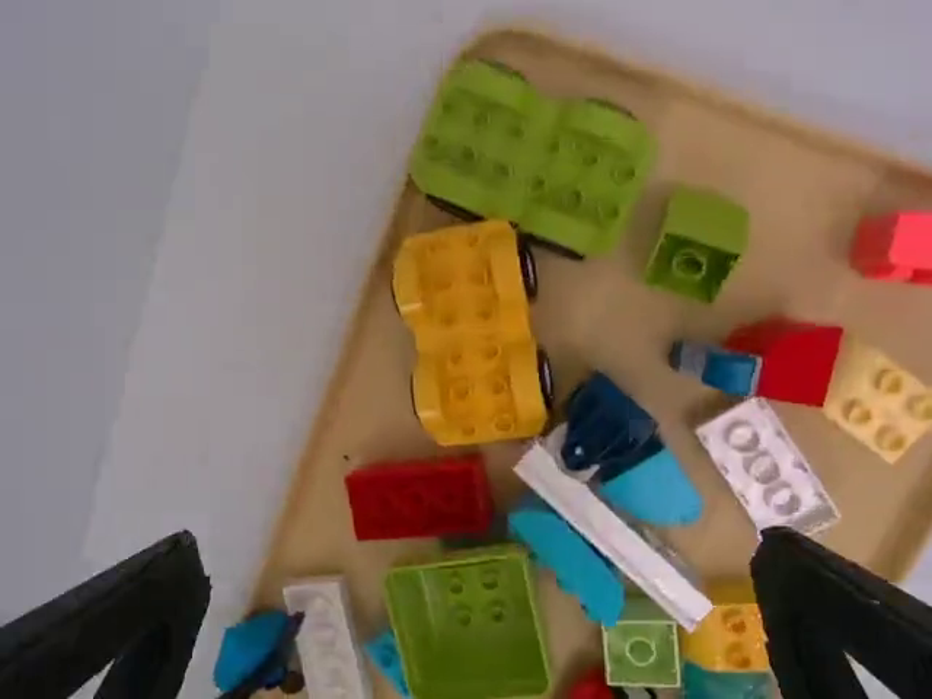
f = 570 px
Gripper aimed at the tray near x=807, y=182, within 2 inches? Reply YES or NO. NO
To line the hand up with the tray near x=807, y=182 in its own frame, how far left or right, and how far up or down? right by 5.4 inches; up by 1.3 inches
